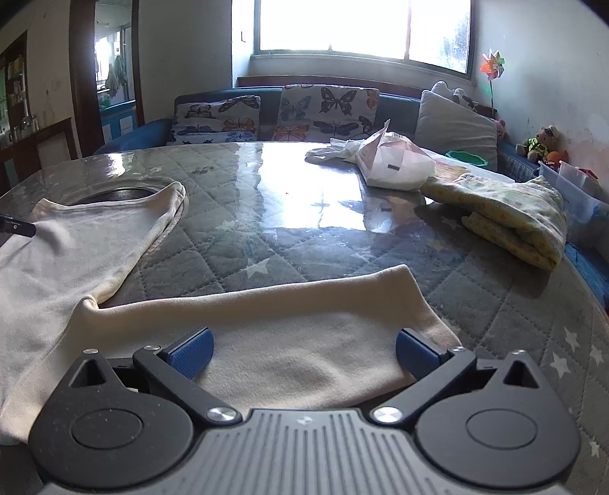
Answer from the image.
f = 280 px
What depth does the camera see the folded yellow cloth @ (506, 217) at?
23.0 centimeters.

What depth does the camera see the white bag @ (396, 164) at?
31.3 centimeters.

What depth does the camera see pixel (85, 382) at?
6.1 centimeters.

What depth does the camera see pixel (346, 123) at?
154.8 centimeters.

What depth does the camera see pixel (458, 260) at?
22.6 centimeters.

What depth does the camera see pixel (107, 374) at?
6.1 centimeters.

